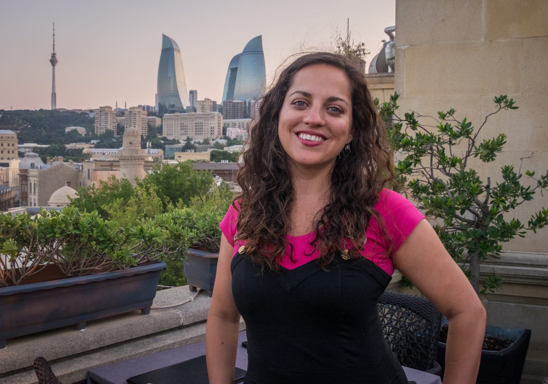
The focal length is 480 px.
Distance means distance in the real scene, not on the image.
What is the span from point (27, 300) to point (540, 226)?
6.60 ft

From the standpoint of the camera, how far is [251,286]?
0.99 meters

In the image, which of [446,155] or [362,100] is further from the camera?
[446,155]

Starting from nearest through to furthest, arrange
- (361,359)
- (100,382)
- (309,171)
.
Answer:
1. (361,359)
2. (309,171)
3. (100,382)

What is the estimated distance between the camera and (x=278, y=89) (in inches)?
45.8

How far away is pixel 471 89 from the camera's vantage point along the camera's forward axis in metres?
2.75

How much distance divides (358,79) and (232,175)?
0.42 m

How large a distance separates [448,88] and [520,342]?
1.42m

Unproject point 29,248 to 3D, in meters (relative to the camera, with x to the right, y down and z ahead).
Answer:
(-0.81, 0.19, 1.59)

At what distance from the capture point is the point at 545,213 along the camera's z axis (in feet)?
6.84

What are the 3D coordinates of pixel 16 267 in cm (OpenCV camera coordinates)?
(-83, 24, 155)

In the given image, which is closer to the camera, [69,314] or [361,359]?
[361,359]

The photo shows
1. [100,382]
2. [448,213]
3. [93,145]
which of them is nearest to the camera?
[100,382]

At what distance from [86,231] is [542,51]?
97.7 inches

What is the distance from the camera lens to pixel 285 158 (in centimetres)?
119

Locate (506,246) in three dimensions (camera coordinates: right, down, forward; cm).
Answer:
(133, 31, 276)

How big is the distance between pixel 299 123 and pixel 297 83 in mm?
104

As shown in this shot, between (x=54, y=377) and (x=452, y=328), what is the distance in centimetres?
82

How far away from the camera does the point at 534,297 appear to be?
8.77ft

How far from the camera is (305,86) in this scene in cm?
109

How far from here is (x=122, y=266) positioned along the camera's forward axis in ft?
5.66

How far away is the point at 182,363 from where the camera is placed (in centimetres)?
146

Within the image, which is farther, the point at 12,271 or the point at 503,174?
the point at 503,174
